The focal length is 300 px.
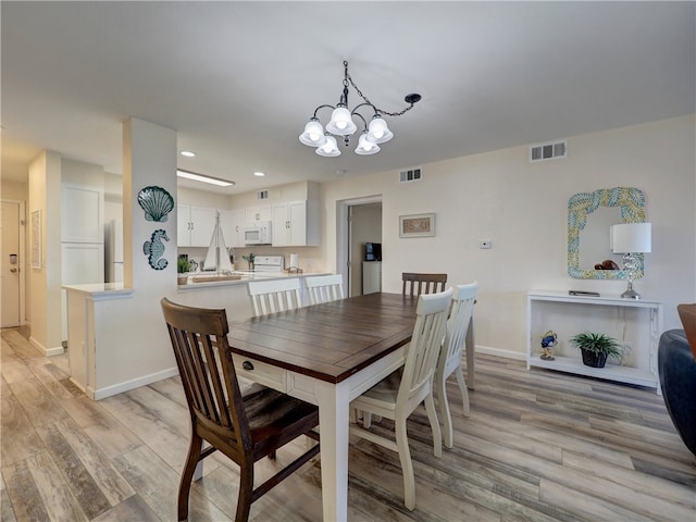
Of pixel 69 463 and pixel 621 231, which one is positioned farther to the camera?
pixel 621 231

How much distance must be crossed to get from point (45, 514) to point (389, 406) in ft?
5.59

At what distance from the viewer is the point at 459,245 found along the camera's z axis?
12.7ft

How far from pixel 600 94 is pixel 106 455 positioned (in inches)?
166

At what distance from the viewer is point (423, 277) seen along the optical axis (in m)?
3.14

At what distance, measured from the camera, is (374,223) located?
6.45 meters

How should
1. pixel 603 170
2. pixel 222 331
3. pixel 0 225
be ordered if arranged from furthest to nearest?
pixel 0 225
pixel 603 170
pixel 222 331

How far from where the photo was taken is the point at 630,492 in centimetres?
154

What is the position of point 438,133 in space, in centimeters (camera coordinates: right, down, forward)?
(92, -129, 304)

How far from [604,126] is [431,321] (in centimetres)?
296

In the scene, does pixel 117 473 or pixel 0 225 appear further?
pixel 0 225

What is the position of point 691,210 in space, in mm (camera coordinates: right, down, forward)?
(3057, -451, 2678)

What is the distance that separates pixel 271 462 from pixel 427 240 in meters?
3.14

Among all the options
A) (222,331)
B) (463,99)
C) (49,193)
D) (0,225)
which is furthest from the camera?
(0,225)

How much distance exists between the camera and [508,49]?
1788 mm

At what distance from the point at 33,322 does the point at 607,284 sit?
6.94 m

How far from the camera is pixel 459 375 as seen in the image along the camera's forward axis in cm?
225

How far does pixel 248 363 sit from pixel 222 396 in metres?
0.21

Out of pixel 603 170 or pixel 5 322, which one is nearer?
pixel 603 170

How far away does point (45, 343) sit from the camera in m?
3.65

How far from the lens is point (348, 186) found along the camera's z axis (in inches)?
192

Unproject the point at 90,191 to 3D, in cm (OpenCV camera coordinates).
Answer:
(-344, -92, 402)

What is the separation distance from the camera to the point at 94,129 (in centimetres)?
293
